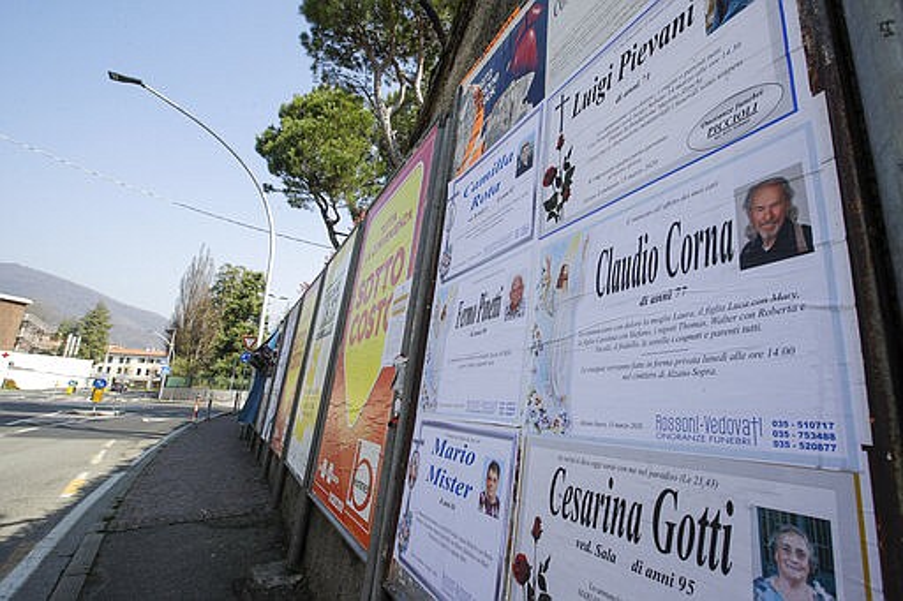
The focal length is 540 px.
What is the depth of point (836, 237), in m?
0.777
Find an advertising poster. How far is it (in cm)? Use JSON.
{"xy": [365, 353], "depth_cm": 206.3}
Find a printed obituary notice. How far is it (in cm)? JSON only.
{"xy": [706, 314], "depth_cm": 86.7}
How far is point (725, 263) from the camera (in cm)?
86.2
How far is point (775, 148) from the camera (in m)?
0.841
